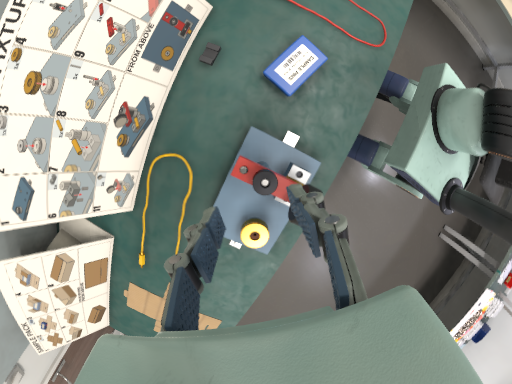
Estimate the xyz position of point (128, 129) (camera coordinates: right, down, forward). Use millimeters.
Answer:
(-206, -101, 293)

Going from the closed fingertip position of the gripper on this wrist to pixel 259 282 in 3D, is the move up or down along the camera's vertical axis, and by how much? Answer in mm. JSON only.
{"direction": "down", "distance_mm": 182}

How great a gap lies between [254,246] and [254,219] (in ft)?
0.15

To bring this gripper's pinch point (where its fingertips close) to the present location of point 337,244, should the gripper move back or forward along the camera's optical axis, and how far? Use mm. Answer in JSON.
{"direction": "back", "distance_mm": 80}

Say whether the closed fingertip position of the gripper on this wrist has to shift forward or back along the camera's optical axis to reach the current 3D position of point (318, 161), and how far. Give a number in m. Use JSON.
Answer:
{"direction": "forward", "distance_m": 0.179}

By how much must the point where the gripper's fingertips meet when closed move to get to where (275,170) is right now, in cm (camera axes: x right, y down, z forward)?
(3.3, -5.7, 18.2)

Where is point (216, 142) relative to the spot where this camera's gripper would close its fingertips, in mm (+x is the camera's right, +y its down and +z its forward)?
(-67, -106, 187)

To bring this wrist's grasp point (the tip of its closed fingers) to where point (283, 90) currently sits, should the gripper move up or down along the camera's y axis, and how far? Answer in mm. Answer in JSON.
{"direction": "up", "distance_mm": 183}

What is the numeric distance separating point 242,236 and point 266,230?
0.135 ft

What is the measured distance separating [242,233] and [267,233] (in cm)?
4.1

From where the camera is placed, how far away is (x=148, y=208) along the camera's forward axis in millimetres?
391

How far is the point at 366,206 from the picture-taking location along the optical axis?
1273 millimetres

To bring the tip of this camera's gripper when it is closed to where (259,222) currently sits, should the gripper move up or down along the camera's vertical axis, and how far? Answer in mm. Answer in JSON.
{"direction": "down", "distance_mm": 29}

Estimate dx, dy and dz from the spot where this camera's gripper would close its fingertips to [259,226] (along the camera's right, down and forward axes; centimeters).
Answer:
(0.6, 3.5, 17.4)

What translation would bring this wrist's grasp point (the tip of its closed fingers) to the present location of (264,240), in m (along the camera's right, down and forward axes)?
(0.015, 0.060, 0.183)

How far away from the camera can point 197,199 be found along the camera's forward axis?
15.24 inches

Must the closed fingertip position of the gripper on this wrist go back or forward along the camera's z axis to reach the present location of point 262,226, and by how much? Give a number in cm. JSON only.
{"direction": "forward", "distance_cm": 17.4}

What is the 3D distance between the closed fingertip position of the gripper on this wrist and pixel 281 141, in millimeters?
201

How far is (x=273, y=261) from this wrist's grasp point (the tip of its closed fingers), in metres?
0.29

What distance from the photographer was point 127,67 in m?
0.23
